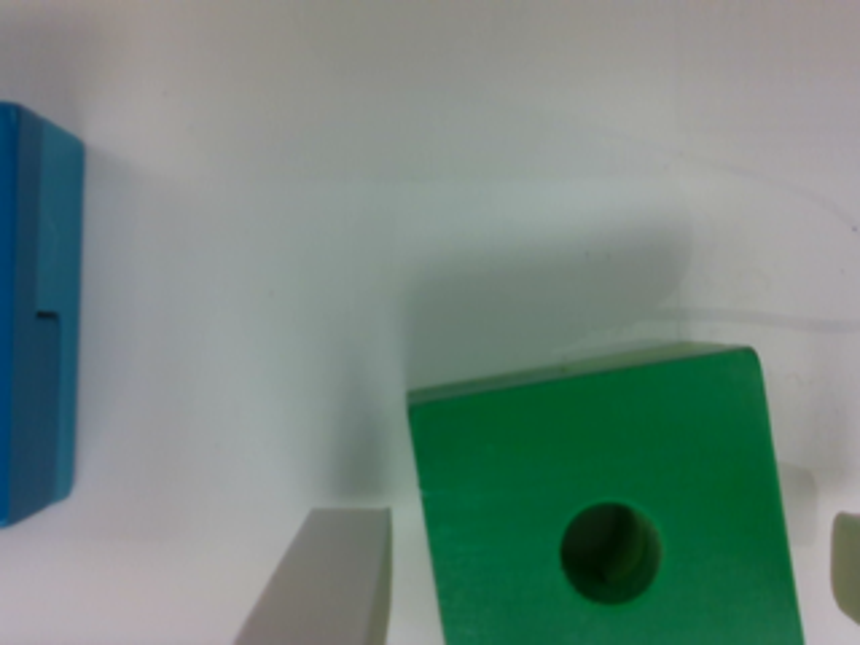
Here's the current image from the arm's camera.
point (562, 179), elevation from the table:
0.0 inches
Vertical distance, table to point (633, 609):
1.2 inches
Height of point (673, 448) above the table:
1.2 inches
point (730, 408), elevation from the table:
1.2 inches
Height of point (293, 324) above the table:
0.0 inches
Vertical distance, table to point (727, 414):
1.2 inches
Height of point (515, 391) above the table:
1.1 inches
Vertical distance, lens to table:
6.5 inches
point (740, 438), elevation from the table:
1.2 inches
